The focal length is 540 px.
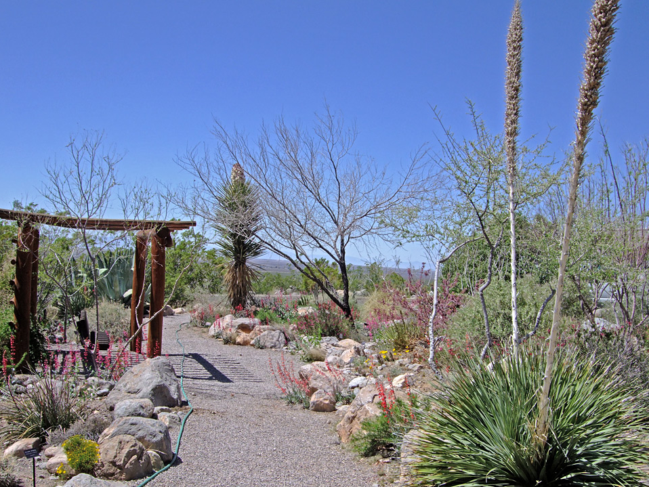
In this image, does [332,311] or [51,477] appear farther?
[332,311]

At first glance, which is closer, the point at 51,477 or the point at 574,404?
the point at 574,404

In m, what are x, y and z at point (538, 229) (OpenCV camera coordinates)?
(3.75, -0.25, 9.50)

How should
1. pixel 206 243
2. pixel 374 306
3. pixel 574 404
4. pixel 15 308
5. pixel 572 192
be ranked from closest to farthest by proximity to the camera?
1. pixel 572 192
2. pixel 574 404
3. pixel 15 308
4. pixel 206 243
5. pixel 374 306

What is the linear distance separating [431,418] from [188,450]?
8.25 feet

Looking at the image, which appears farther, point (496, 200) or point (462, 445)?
point (496, 200)

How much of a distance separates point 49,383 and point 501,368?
4682 millimetres

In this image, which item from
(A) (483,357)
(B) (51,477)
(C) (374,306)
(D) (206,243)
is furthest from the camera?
(C) (374,306)

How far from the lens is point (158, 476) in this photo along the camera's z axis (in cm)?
456

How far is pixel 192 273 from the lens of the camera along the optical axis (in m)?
21.0

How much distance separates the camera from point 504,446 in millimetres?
3606

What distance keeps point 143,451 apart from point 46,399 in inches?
64.6

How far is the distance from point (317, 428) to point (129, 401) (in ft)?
7.06

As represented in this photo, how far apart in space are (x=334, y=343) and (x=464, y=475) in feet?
26.7

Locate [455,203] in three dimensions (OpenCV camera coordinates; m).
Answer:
(1.69, -0.51, 6.99)

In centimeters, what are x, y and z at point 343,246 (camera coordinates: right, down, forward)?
(46, 9, 1329)

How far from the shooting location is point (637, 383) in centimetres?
608

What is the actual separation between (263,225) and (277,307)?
3325 millimetres

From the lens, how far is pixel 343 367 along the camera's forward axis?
9385 mm

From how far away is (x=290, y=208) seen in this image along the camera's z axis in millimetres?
13122

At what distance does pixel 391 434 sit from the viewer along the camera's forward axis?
524cm

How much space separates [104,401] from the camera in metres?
6.30

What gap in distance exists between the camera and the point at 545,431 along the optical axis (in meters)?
3.44
